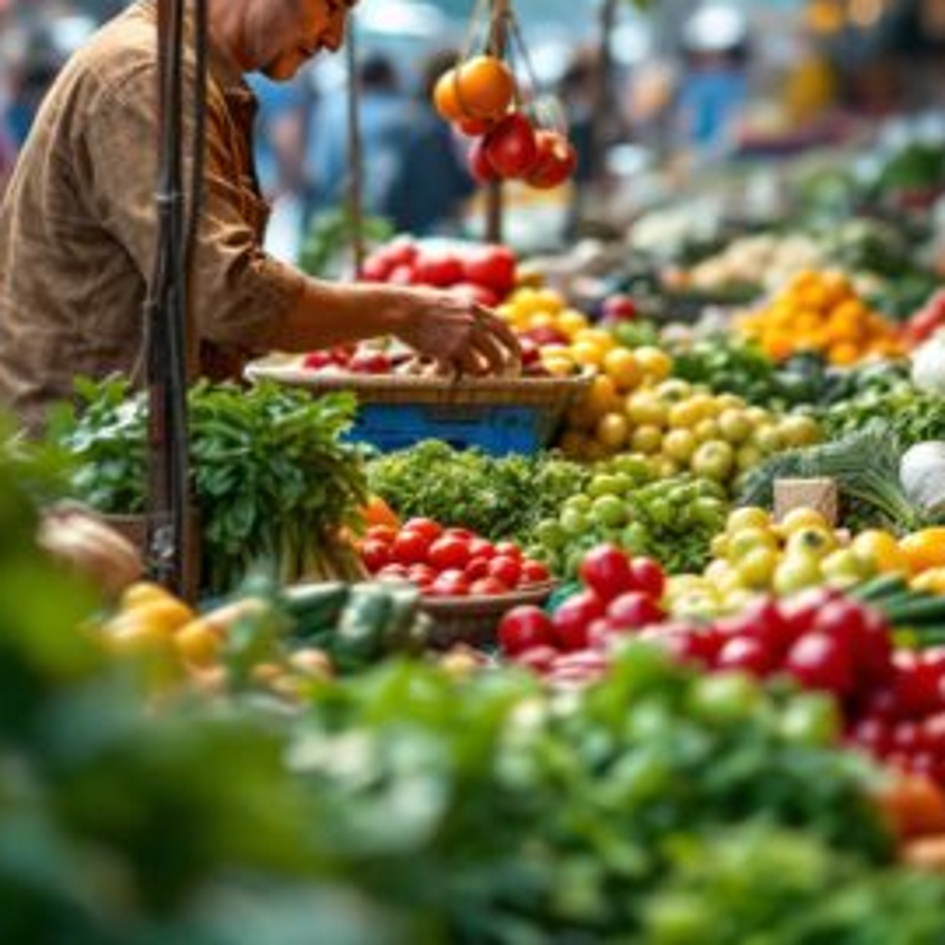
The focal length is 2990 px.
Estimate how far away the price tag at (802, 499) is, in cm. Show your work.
Endpoints: (772, 502), (840, 502)
Real size ≈ 14.1 cm
Size in the image = 840 - 772 = 68 px
Depth = focal length × real size / size in the image = 2990 × 14.1 / 68 = 620.0 cm
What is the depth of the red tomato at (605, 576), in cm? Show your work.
Endpoints: (605, 543), (605, 601)
Real size ≈ 10.0 cm
Size in the image = 601 - 543 = 58 px
Depth = focal length × real size / size in the image = 2990 × 10.0 / 58 = 515.5 cm
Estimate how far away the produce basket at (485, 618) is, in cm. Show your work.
Endpoints: (420, 604), (551, 595)
Real size ≈ 23.7 cm
Size in the image = √((551 - 420)² + (604 - 595)²) = 131 px
Depth = focal length × real size / size in the image = 2990 × 23.7 / 131 = 540.9 cm
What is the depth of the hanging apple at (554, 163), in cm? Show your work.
Endpoints: (547, 128), (547, 190)
Real size ≈ 16.7 cm
Size in the image = 190 - 128 = 62 px
Depth = focal length × real size / size in the image = 2990 × 16.7 / 62 = 805.4 cm
